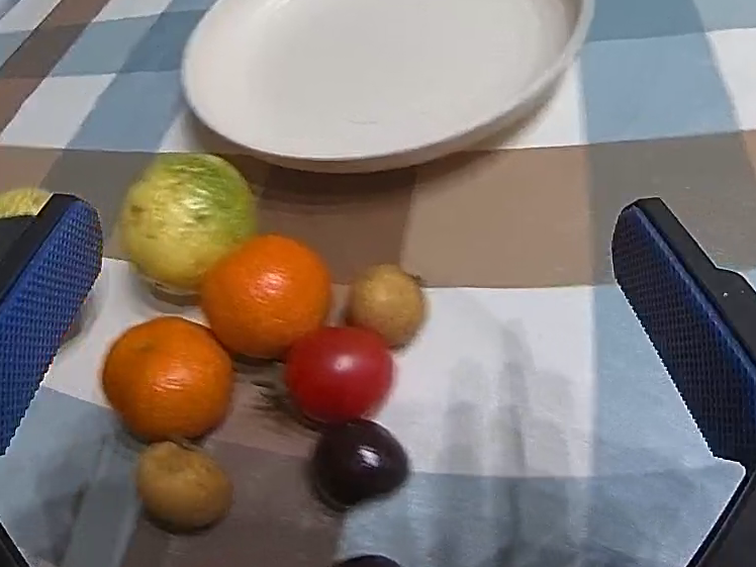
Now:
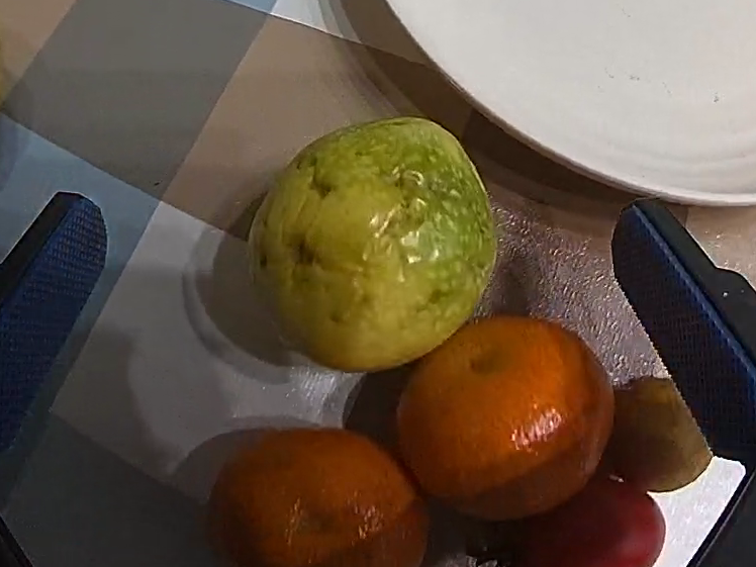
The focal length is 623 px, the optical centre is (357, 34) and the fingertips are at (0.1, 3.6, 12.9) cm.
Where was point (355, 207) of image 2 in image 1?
[154, 183]
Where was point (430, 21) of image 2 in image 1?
[234, 125]
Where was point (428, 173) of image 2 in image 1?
[192, 166]
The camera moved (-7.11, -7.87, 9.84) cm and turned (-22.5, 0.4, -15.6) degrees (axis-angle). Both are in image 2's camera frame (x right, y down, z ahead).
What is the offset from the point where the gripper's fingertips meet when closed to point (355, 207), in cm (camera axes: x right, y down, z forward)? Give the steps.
Match in image 1: (154, 183)
Lens distortion: small
Without the rotation = (154, 183) rotated by (22.5, -0.4, 15.6) degrees = (150, -123)
Shift in y = -123 - 207 = -330 px
Pixels from centre = -123 - 34 = -157 px
Depth = (focal length × move down - pixels from centre × move ahead) / shift = (623 × (-7.87) - (-157) × 9.84) / (-330) = (-4903.01 - (-1544.88)) / (-330) = -3358.13 / (-330) = 10.2 cm
Right of the camera = (x - centre x) × depth / focal length = (355 - 357) × 10.2 / 623 = 0.0 cm
Down from the camera = (y - centre y) × depth / focal length = (207 - 34) × 10.2 / 623 = 2.8 cm
Offset = (right, down, depth) - fingertips = (0.0, 2.8, 10.2) - (0.1, 3.6, 12.9) = (-0.1, -0.8, -2.7) cm
Between the fingers? maybe
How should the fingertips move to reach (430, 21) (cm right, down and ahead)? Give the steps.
Match in image 1: (234, 125)
Lens distortion: small
Without the rotation = (234, 125) rotated by (22.5, -0.4, 15.6) degrees = (239, -160)
Shift in x = 239 - 430 = -191 px
Pixels from centre = 239 - 357 = -118 px
Depth = (focal length × move right - pixels from centre × move ahead) / shift = (623 × (-7.11) - (-118) × 9.84) / (-191) = (-4429.53 - (-1161.12)) / (-191) = -3268.41 / (-191) = 17.1 cm
Right of the camera = (x - centre x) × depth / focal length = (430 - 357) × 17.1 / 623 = 2.0 cm
Down from the camera = (y - centre y) × depth / focal length = (21 - 34) × 17.1 / 623 = -0.4 cm
Offset = (right, down, depth) - fingertips = (2.0, -0.4, 17.1) - (0.1, 3.6, 12.9) = (1.9, -4.0, 4.2) cm
Between the fingers? no
